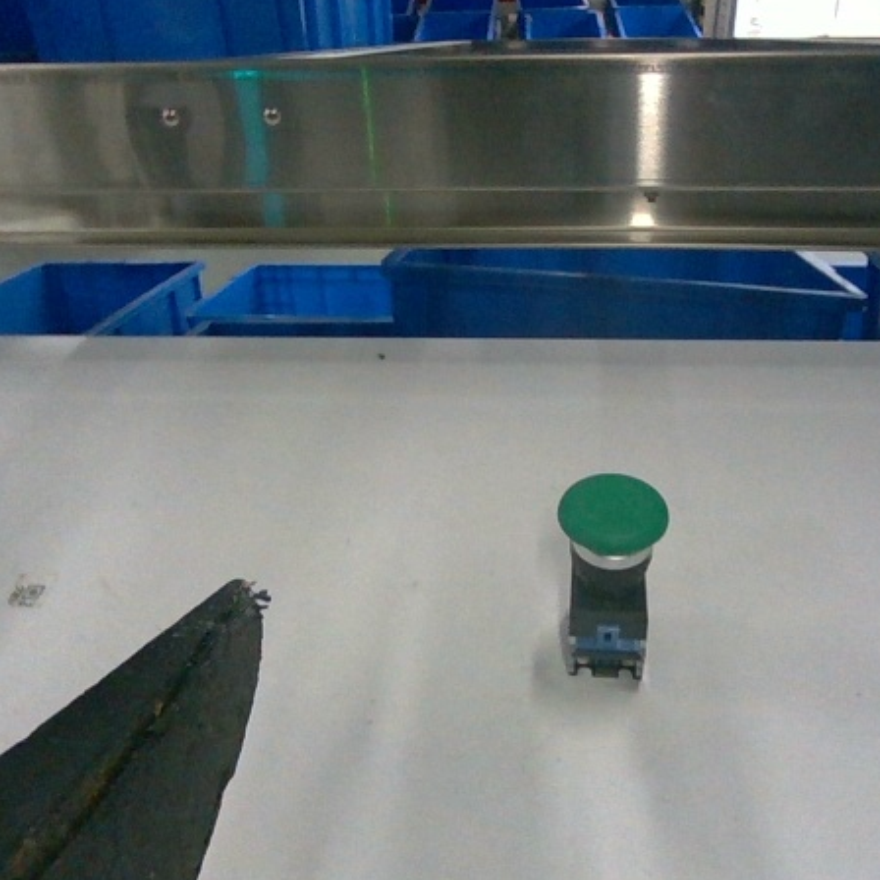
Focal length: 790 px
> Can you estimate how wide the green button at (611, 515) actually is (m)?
0.04
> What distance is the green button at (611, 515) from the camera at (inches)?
11
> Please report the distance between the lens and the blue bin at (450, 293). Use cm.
78
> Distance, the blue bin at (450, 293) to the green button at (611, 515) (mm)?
543
